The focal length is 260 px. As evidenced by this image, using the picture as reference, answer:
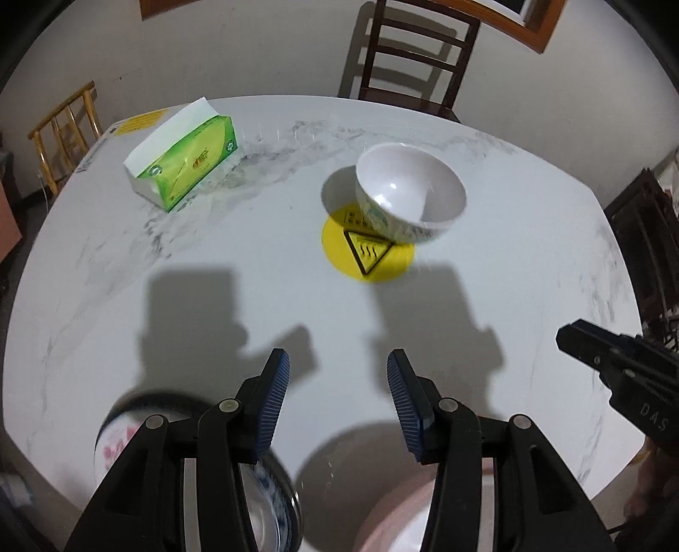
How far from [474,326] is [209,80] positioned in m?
1.154

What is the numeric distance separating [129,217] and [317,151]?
0.269 m

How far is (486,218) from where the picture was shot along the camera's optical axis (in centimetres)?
30.3

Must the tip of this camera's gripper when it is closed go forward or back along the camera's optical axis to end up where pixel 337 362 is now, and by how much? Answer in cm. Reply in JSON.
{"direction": "forward", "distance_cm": 8.3}

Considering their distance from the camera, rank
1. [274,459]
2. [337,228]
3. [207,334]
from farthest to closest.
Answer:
1. [337,228]
2. [207,334]
3. [274,459]

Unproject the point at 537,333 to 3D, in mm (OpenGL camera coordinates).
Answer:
(239, -54, -243)

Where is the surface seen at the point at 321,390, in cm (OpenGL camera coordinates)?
(-1.3, -8.3, -20.3)

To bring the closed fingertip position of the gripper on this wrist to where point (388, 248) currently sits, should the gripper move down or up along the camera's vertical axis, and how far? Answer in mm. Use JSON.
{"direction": "up", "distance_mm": 76}

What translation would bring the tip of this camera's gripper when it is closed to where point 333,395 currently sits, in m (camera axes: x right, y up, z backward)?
(-0.004, -0.053, -0.072)

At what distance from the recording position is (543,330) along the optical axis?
0.805ft

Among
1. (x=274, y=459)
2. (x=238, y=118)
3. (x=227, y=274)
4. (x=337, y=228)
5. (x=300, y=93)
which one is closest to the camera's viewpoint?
(x=274, y=459)

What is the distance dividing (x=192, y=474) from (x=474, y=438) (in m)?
0.214

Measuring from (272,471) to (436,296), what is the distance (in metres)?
0.214

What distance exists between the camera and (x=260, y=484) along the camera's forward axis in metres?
0.133

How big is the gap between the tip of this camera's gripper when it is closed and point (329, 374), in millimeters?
87

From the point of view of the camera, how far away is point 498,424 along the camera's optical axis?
6.7cm

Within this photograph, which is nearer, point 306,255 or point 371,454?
point 371,454

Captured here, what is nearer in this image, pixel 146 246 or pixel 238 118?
pixel 146 246

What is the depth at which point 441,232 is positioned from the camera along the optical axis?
0.712ft

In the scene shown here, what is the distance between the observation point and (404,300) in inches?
9.55

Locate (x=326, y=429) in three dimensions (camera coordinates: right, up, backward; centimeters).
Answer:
(-1.0, -11.5, -19.0)

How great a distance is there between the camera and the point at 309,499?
0.535 ft

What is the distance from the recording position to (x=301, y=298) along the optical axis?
0.233 meters

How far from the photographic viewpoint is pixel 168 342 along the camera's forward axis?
202 millimetres

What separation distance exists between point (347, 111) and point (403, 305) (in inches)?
13.71

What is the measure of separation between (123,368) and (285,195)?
25.8 centimetres

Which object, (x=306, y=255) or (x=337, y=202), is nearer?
(x=306, y=255)
